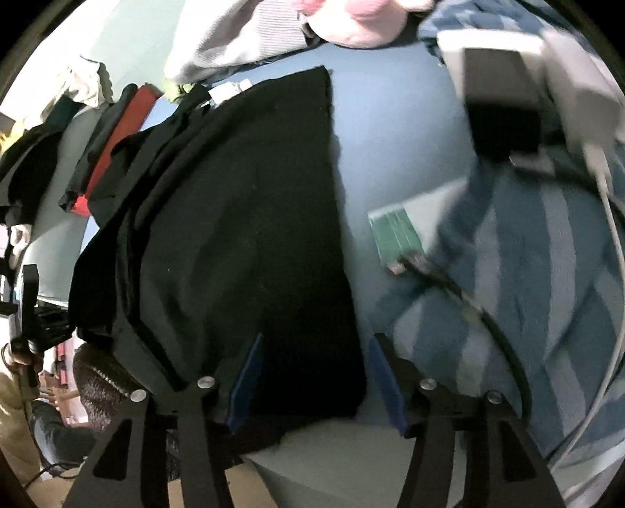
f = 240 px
Between the spot at 202,427 and the spot at 392,360, the lens is nearest to the spot at 202,427.
The spot at 222,347 and the spot at 202,427 sit about 4 inches from each other.
Between the spot at 222,347 and the spot at 423,419, the more distant from the lens is the spot at 222,347.
Measured point to point, the spot at 187,381 and the spot at 159,402 are 5 inches apart.
Relative to the spot at 394,394, the spot at 187,381 is further back by 3 inches.
